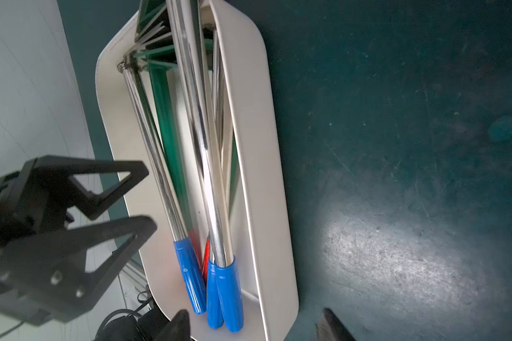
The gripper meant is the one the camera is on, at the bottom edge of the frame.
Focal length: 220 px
### Depth to the blue handle at [186, 256], please.
32.9 cm

### Left or right of the gripper: the blue handle at [186, 256]?
Left

